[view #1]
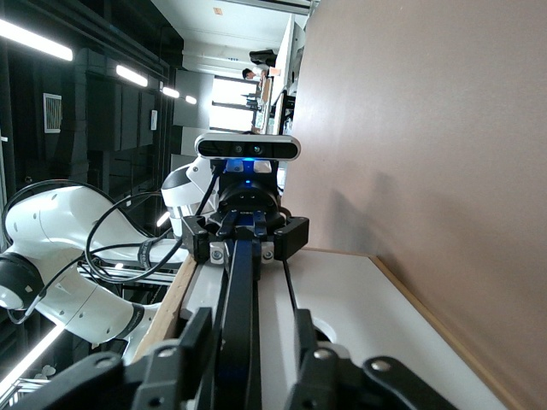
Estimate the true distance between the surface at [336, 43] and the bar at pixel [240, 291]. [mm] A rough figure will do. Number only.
698
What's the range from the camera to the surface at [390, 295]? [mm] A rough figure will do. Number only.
285
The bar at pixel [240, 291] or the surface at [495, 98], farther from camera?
surface at [495, 98]
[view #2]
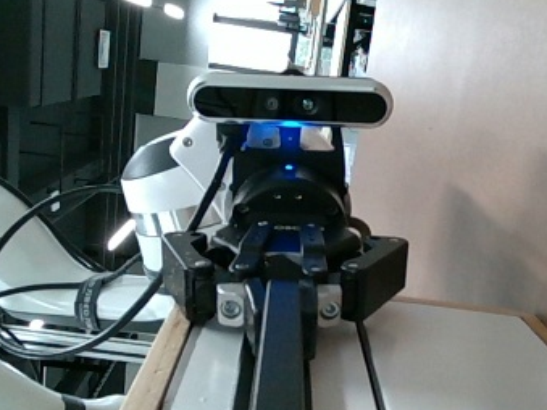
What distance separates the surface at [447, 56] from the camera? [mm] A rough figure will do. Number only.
663
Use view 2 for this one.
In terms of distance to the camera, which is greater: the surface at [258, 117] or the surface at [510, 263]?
surface at [510, 263]
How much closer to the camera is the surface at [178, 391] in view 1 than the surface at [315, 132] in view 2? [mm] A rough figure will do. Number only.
263
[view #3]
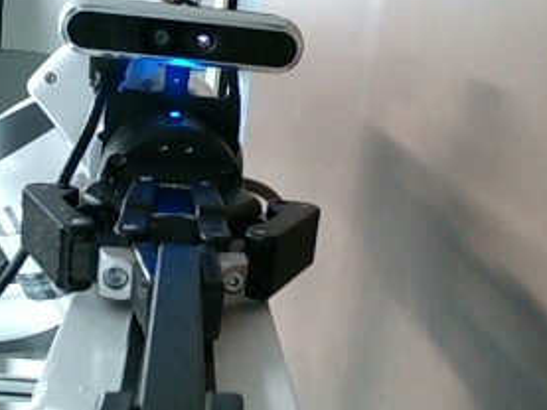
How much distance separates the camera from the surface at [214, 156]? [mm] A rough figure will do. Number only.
337
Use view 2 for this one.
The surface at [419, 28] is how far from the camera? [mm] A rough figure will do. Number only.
844
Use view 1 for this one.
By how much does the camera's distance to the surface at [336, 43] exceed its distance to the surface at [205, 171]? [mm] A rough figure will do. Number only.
283
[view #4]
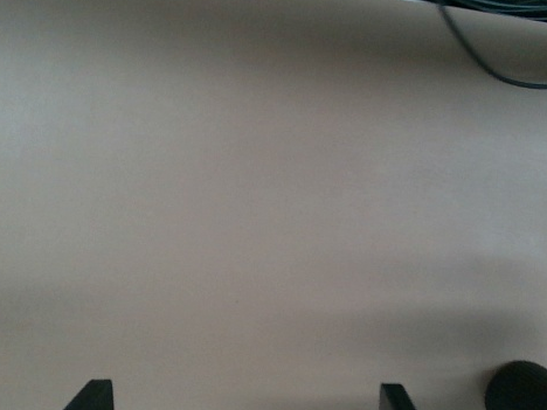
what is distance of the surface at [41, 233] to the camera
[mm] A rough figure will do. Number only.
460
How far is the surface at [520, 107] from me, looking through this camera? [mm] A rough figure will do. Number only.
514
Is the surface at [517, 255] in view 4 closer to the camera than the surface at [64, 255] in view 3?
no
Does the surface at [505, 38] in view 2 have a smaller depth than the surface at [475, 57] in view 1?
no
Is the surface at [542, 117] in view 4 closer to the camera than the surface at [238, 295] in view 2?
no
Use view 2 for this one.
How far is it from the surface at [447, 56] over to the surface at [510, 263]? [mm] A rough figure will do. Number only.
318
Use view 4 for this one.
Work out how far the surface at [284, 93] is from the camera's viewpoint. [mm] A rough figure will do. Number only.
485
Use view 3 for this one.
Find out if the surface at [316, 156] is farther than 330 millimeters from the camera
yes
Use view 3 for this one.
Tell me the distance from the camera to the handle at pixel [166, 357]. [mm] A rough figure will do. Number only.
177
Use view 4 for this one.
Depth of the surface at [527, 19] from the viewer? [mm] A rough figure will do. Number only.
518
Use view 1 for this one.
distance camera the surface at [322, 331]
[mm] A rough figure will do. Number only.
228
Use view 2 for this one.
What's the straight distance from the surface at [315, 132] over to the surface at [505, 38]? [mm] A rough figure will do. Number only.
228
